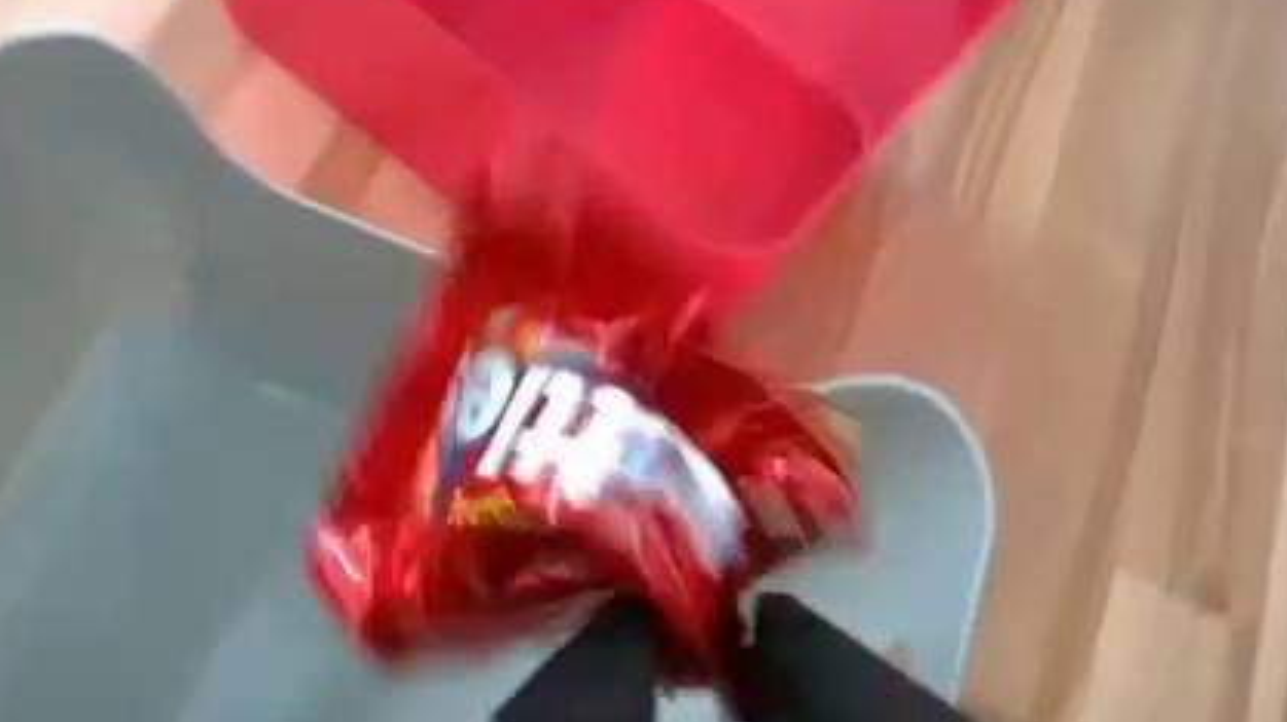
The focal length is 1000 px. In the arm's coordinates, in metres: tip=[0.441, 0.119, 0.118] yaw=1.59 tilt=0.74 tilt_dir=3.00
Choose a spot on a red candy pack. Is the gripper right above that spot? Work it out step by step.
Red candy pack: pixel (584, 464)
Spot straight below the gripper: (713, 645)
Error right in the picture: about -0.016 m
Error up in the picture: about 0.014 m
Picture right, in the arm's axes = (cos(yaw), sin(yaw)) = (cos(1.59), sin(1.59)) = (-0.019, 1.000)
Picture up, in the arm's axes = (-sin(yaw), cos(yaw)) = (-1.000, -0.019)
Move = error right * picture right + error up * picture up = -0.016 * (-0.019, 1.000) + 0.014 * (-1.000, -0.019) = (-0.014, -0.016) m
Target = tip + move = (0.441, 0.119) + (-0.014, -0.016) = (0.427, 0.103) m
Distance to move = sqrt((-0.014)^2 + (-0.016)^2) = 0.021 m
Lined up (within 0.02 m)? 0.021 >= 0.02, so no
